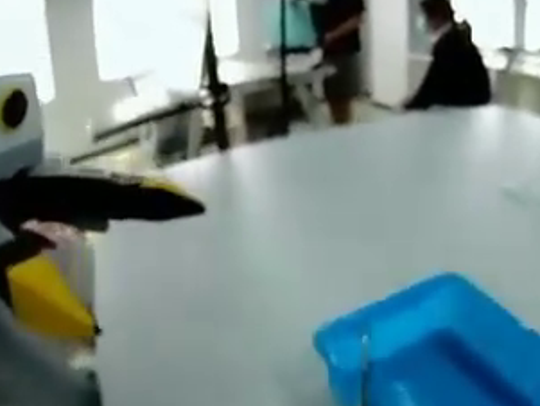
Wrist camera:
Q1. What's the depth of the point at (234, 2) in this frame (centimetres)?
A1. 371.6

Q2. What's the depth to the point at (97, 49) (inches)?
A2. 138.2

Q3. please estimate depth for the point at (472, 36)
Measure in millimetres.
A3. 1494

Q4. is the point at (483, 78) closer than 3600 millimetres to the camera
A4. yes

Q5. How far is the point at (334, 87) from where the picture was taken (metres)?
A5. 2.519

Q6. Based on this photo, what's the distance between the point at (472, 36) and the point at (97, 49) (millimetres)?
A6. 3529

